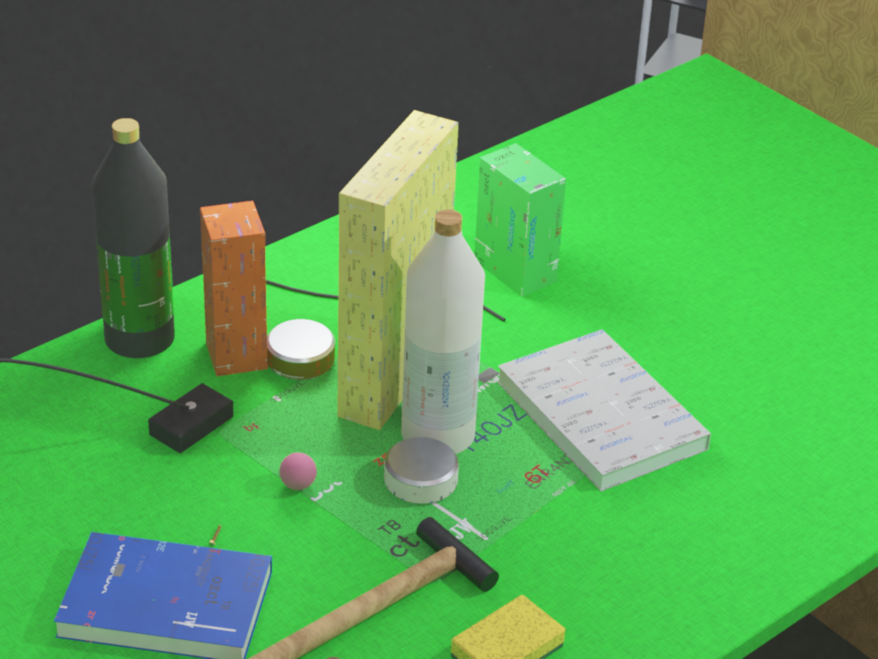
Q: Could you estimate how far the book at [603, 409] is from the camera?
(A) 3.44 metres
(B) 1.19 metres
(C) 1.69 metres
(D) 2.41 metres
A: (D) 2.41 metres
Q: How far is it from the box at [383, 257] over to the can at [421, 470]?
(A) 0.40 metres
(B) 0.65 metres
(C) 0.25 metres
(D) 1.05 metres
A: (C) 0.25 metres
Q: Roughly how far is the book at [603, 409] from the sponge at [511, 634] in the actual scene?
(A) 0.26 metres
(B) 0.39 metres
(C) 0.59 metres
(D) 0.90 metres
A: (B) 0.39 metres
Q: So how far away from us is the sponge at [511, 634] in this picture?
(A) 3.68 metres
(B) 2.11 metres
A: (B) 2.11 metres
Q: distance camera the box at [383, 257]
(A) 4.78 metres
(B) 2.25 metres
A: (B) 2.25 metres
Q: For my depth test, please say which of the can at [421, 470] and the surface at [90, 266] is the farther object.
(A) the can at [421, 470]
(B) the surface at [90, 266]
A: (B) the surface at [90, 266]
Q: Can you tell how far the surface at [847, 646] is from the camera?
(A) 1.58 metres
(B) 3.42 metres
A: (B) 3.42 metres
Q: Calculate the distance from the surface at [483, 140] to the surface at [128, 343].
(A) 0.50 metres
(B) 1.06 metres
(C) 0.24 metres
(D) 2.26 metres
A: (D) 2.26 metres
